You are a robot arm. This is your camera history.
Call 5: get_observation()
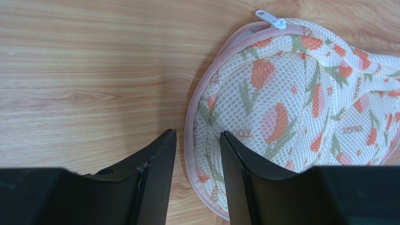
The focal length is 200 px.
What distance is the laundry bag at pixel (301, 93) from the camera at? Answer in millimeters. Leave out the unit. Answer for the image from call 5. 168
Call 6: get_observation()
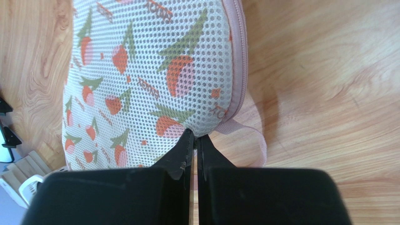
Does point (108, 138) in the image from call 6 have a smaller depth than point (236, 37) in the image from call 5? no
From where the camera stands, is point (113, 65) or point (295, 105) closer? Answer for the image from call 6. point (295, 105)
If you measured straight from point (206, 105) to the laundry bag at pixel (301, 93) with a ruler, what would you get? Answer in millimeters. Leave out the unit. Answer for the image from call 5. 85
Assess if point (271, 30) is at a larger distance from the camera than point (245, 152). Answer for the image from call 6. no
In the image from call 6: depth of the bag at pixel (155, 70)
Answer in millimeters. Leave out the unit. 150
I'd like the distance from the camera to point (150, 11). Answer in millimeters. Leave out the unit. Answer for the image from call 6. 144
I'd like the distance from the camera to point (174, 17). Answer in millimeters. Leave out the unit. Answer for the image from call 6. 132
